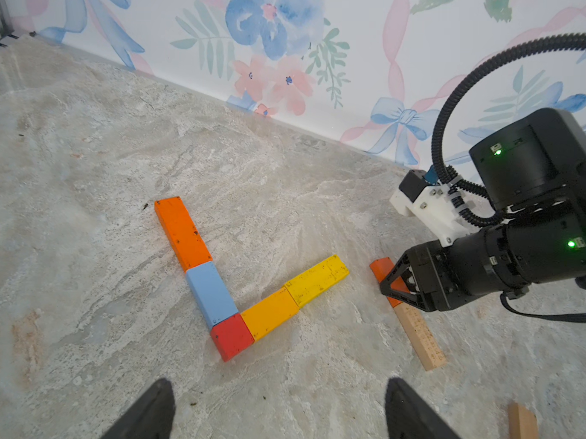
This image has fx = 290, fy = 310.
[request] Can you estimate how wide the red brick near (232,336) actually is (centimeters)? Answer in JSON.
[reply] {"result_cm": 3.2}
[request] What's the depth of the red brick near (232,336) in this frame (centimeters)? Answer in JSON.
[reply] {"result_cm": 26.6}
